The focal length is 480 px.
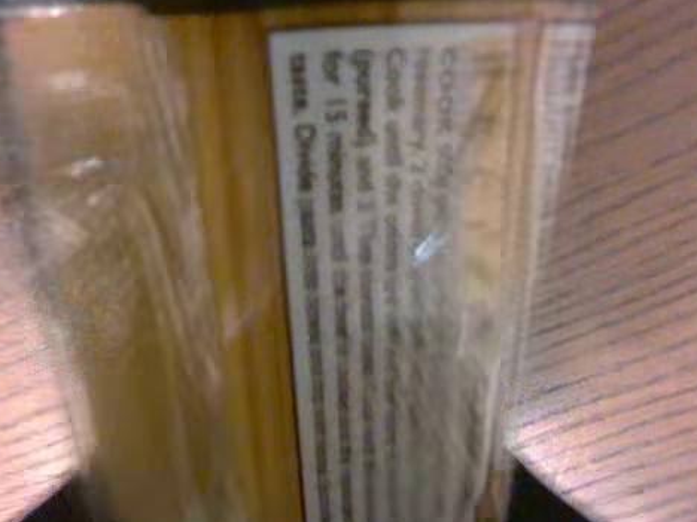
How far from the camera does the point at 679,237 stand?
0.090 meters

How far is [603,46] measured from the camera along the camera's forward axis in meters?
0.079

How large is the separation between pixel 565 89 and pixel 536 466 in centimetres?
7.5

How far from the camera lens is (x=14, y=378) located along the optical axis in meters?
0.091

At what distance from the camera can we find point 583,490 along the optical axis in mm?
108

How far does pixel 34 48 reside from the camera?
7.2 centimetres

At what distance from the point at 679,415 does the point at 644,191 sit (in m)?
0.049

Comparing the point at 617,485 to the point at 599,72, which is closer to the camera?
the point at 599,72

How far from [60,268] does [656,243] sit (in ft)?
0.354

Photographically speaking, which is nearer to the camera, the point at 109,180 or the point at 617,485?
the point at 109,180

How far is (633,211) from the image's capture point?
8.8 centimetres

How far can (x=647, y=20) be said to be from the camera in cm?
7.8

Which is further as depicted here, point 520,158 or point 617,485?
point 617,485

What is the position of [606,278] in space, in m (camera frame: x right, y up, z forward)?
(0.047, -0.003, 0.092)

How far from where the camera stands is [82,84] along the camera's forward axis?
0.241 ft

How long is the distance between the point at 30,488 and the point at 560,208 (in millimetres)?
123

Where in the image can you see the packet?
(325,262)

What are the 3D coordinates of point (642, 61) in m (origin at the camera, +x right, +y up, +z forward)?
(0.046, 0.032, 0.080)
